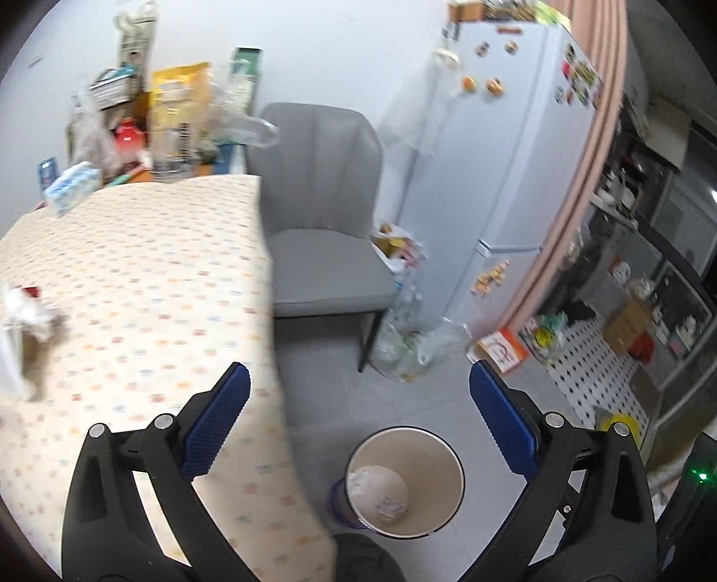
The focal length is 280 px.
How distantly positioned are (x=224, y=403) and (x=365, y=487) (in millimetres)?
679

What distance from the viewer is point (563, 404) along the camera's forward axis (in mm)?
1076

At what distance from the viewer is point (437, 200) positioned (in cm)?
104.9

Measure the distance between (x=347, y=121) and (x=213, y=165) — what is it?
1.742 feet

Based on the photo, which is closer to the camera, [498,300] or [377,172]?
[377,172]

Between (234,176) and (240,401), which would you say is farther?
(234,176)

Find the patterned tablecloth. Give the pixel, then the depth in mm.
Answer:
(135, 278), 242 mm

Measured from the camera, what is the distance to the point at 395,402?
993 mm

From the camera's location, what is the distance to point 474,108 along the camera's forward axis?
761 mm

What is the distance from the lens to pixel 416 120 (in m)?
0.981

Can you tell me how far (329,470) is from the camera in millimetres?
744

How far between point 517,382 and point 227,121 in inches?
60.58

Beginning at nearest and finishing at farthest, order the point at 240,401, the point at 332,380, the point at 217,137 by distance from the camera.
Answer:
the point at 240,401, the point at 217,137, the point at 332,380

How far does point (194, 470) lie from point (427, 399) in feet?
3.619

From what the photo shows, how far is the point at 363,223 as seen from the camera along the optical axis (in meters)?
0.993

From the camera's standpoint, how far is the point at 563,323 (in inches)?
51.06

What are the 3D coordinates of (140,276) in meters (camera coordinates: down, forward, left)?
(-0.013, 0.247, 0.253)

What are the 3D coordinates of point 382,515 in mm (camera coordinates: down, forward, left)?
(574, 513, -61)
